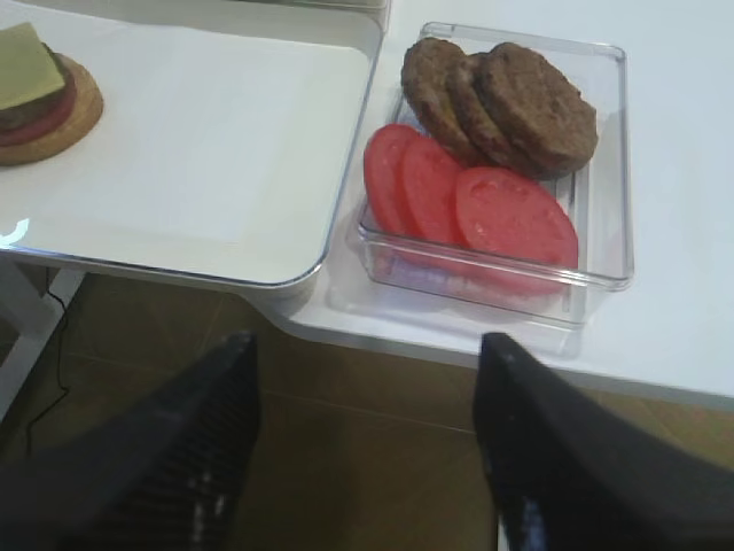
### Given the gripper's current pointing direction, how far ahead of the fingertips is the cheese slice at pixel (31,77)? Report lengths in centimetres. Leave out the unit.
26.6

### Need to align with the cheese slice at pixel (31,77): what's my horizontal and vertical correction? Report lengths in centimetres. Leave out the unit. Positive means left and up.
+20.9, +4.3

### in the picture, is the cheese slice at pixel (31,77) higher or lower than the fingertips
higher

